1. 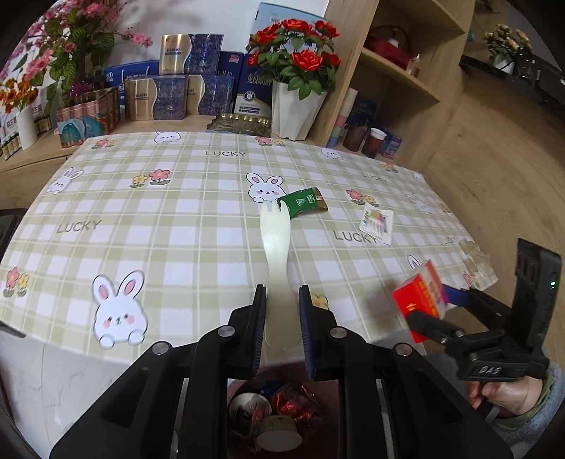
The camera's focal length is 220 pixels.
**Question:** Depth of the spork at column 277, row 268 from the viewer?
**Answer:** 14.4 cm

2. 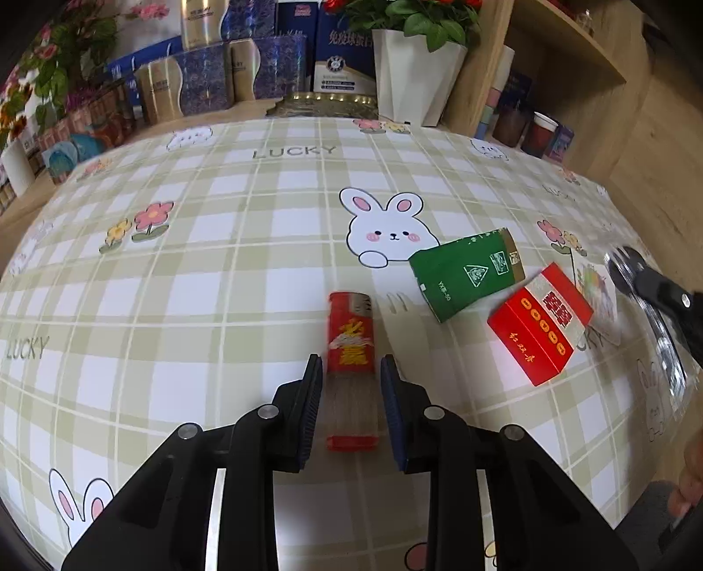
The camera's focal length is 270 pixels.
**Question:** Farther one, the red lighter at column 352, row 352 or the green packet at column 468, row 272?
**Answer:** the green packet

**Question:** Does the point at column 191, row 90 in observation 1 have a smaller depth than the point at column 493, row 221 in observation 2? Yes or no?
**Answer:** no

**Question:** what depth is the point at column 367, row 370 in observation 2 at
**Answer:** 12.4 cm

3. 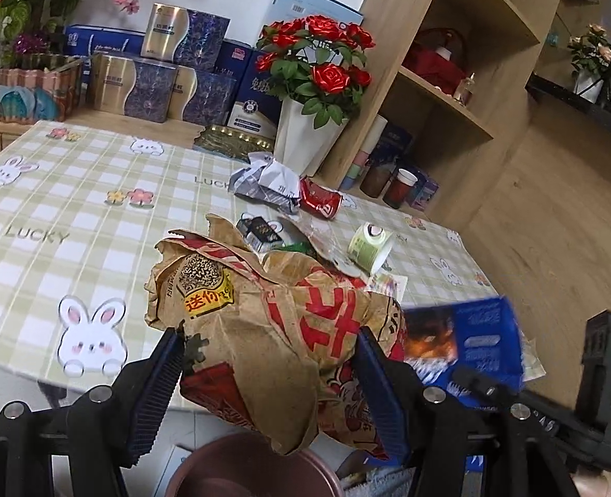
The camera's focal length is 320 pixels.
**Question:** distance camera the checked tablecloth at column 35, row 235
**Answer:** 29.6 cm

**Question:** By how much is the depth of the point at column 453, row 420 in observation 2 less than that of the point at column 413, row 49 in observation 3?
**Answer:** 77.8 cm

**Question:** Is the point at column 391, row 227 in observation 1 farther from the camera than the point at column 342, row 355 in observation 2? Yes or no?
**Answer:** yes

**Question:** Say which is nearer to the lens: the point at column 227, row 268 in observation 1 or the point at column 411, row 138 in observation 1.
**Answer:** the point at column 227, row 268 in observation 1

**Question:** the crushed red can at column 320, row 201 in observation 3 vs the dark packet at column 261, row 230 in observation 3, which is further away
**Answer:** the crushed red can

